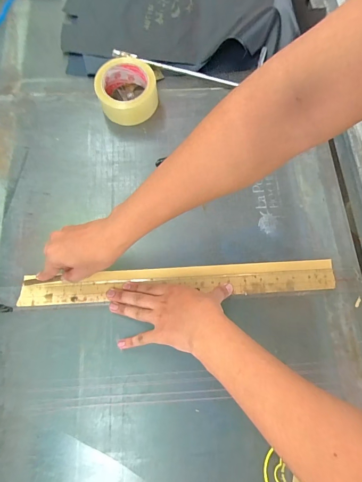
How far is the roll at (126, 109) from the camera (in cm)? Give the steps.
Opposite edges: (127, 56), (127, 126)
Actual size ≈ 12.4 cm
Size in pixels = 126 - 56 = 70 px
Focal length ≈ 310 px
Depth = focal length · actual size / size in pixels = 310 · 12.4 / 70 = 54.9 cm
